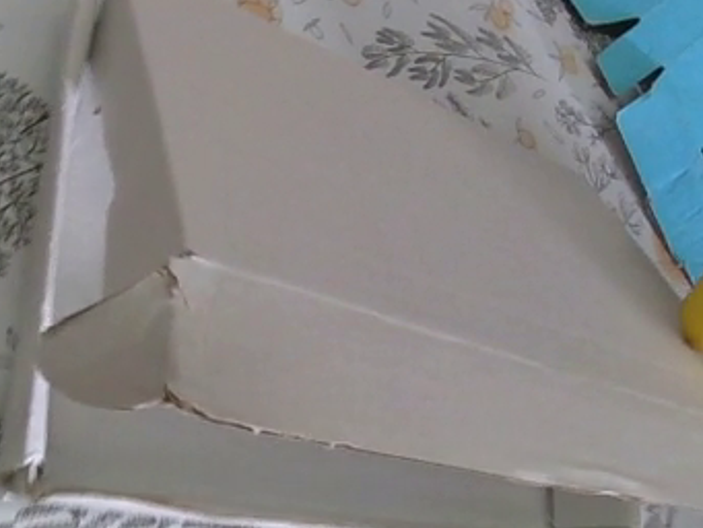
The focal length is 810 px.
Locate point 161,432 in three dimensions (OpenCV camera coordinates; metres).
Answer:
(-0.049, 0.043, 0.203)

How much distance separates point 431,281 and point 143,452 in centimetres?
8.9

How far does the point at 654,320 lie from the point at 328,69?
0.390 feet

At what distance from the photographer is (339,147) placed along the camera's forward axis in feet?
0.626

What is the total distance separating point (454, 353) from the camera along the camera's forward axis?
144 millimetres

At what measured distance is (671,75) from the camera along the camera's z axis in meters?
0.415

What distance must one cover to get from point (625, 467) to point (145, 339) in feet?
0.335

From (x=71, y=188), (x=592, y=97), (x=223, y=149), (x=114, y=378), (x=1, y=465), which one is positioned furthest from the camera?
(x=592, y=97)

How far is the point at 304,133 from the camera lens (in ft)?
0.608

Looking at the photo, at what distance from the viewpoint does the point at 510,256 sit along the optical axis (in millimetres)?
201

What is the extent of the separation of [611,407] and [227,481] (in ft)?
0.326

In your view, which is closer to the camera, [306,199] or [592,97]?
[306,199]

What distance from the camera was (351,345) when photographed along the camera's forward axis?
0.128 metres

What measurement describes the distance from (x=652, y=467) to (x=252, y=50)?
0.456 ft

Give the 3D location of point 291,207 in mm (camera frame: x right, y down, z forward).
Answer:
(-11, -10, 150)

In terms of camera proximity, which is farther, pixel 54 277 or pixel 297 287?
pixel 54 277

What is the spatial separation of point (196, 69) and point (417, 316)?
7.8cm

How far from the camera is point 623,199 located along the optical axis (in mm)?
386

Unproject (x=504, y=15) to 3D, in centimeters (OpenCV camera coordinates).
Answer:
(6.9, -11.2, 37.4)

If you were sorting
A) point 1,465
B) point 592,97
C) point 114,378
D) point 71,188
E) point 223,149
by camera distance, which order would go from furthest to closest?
point 592,97 → point 71,188 → point 1,465 → point 223,149 → point 114,378

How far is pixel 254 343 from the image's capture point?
117 mm

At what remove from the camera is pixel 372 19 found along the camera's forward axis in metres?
0.315

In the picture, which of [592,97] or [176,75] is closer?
[176,75]
